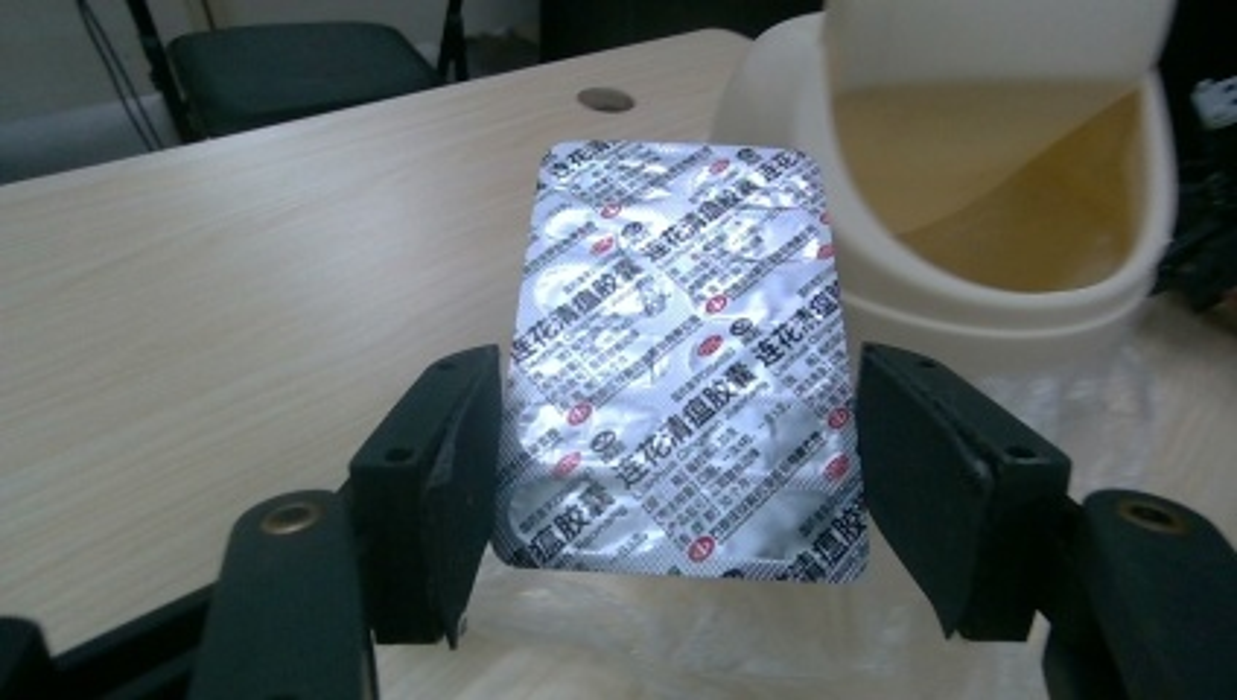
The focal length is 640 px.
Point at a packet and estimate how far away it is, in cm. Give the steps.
Pixel: (681, 462)
Endpoints: (511, 352), (846, 366)
Apparent span = √((846 − 511)² + (366 − 352)²) = 335 px
Real span ≈ 5.2 cm
Distance from the camera = focal length × real span ÷ apparent span = 640 × 5.2 ÷ 335 = 9.9 cm
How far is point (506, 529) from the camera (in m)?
0.09
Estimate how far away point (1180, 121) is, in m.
0.37
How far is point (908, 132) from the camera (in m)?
0.17
